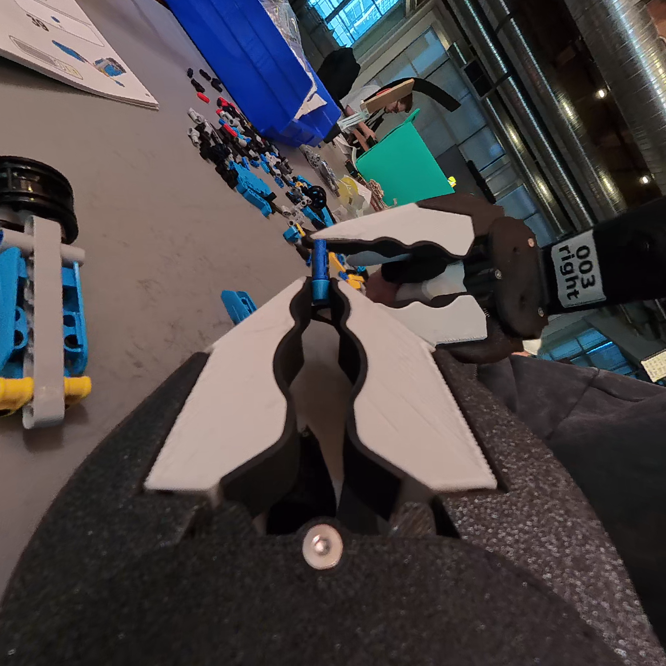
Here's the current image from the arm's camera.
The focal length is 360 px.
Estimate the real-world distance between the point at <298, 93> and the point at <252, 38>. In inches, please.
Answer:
About 3.5 inches.
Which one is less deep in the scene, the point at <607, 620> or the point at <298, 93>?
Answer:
The point at <607, 620>.
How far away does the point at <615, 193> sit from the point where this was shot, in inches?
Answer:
About 173.2 inches.
